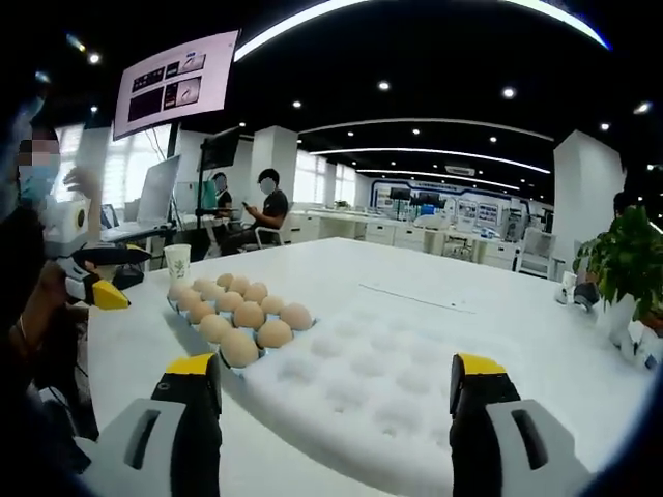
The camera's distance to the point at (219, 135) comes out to 1.44 meters.
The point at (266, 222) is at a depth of 2.16 meters.
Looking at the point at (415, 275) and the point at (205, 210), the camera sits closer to the point at (415, 275).
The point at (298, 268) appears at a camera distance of 0.63 meters.
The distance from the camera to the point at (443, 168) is 5.24 meters.
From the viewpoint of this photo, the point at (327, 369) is 0.20 meters away.
